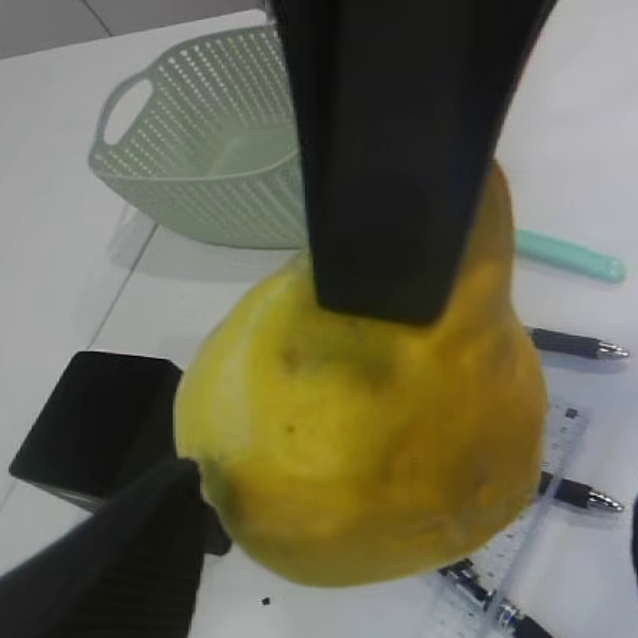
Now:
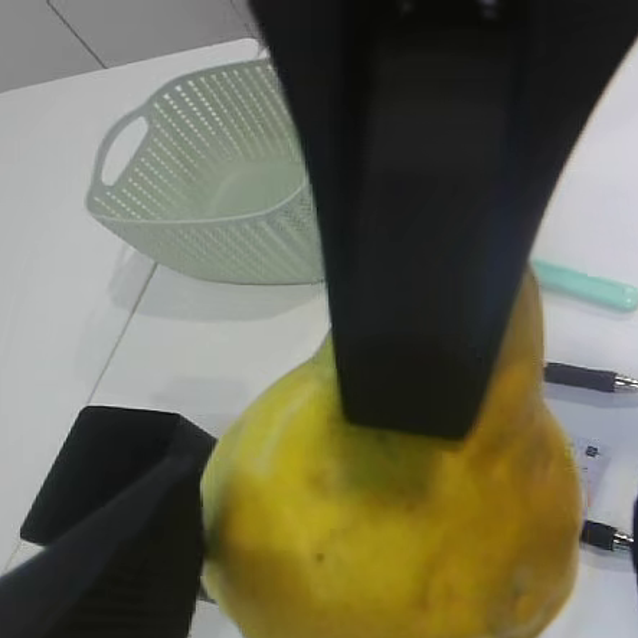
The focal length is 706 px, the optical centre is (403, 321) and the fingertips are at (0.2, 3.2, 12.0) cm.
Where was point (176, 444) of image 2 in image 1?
[165, 390]
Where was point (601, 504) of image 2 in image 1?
[578, 464]
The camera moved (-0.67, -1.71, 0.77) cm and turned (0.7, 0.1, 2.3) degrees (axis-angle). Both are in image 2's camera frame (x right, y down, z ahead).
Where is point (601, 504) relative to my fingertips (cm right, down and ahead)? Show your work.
In image 1: (578, 464)
Lens distortion: small
Corrected for the turn = (578, 464) rotated by (-0.7, -0.1, -2.3) degrees = (583, 466)
Disparity in y = 466 - 504 = -38 px
Pixels from centre = 466 - 321 = 145 px
Depth = (focal length * move down - pixels from centre * move ahead) / disparity = (706 * (-1.71) - 145 * 0.77) / (-38) = (-1207.26 - 111.65) / (-38) = -1318.91 / (-38) = 34.7 cm
Right of the camera = (x - centre x) * depth / focal length = (601 - 403) * 34.7 / 706 = 9.7 cm
Down from the camera = (y - centre y) * depth / focal length = (504 - 321) * 34.7 / 706 = 9.0 cm
From the fingertips = (right, down, depth) - fingertips = (9.7, 9.0, 34.7) - (0.2, 3.2, 12.0) = (9.5, 5.8, 22.7) cm
Between the fingers? no
